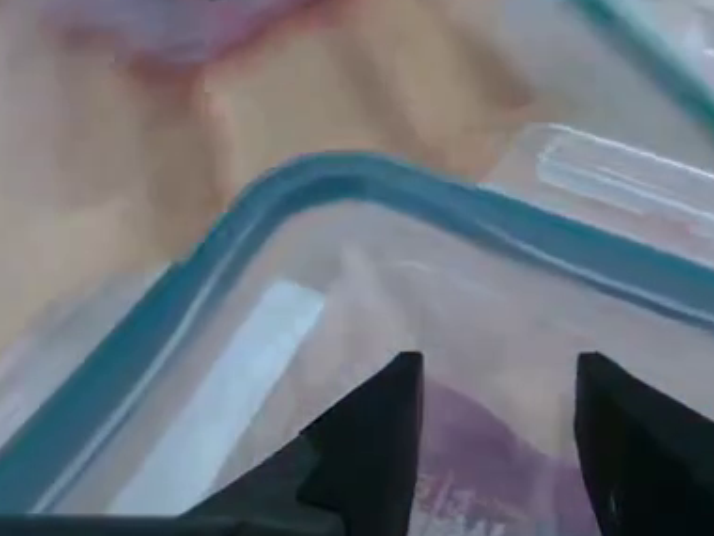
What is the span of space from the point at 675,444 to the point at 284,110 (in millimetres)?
179

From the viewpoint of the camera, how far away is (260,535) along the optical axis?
38 mm

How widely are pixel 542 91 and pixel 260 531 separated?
0.709 ft

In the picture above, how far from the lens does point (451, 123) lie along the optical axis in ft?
0.695

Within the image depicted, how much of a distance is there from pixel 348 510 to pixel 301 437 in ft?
0.057

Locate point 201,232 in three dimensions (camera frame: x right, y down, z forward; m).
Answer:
(-0.044, -0.010, 0.185)

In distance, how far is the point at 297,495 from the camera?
61 millimetres

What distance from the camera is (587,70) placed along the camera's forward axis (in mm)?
230

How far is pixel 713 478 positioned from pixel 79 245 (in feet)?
0.565

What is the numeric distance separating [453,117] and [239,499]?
17.6cm

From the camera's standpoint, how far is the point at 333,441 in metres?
0.073

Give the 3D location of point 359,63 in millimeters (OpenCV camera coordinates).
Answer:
(2, -76, 229)

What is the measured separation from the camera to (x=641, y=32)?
0.241m

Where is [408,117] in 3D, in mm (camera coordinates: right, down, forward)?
(19, -52, 213)

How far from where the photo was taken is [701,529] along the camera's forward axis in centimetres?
5.9

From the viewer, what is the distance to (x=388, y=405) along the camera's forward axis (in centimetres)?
8.4

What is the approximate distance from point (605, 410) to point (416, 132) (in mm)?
143

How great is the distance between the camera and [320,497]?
0.061 metres
